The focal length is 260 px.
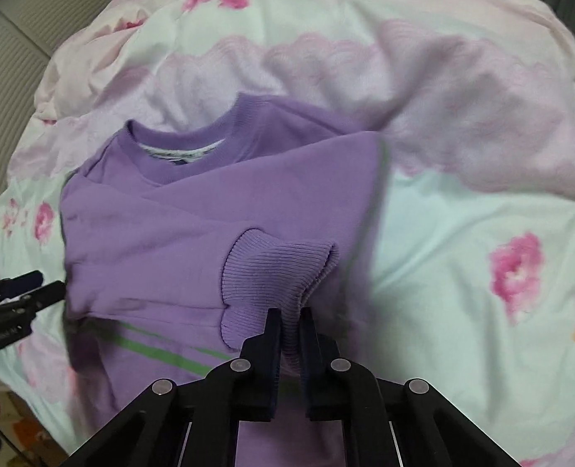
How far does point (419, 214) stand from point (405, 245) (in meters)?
0.028

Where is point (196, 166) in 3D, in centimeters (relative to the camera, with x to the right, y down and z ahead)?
(-7.6, -5.7, 20.0)

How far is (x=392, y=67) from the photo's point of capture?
0.449 ft

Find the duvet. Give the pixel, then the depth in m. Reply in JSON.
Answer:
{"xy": [473, 231], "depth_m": 0.159}

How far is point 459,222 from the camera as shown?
0.168 meters

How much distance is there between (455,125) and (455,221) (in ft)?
0.243

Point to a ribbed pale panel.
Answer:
(3, 98)

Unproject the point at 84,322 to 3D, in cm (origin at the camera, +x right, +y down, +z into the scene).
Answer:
(-22.7, 9.5, 20.5)

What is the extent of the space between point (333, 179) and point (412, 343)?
128 mm

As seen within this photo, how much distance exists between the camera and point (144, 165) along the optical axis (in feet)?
0.705

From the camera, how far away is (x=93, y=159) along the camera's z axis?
0.748ft

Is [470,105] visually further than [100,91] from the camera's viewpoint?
No

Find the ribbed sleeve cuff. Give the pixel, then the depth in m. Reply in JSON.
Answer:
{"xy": [277, 268], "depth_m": 0.122}

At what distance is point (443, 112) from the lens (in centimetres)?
14.1

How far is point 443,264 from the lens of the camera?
163mm

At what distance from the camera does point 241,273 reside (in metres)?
0.129

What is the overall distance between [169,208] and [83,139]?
211 millimetres

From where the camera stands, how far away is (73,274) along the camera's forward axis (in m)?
0.180

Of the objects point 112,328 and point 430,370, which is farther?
point 112,328

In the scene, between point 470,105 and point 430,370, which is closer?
point 470,105
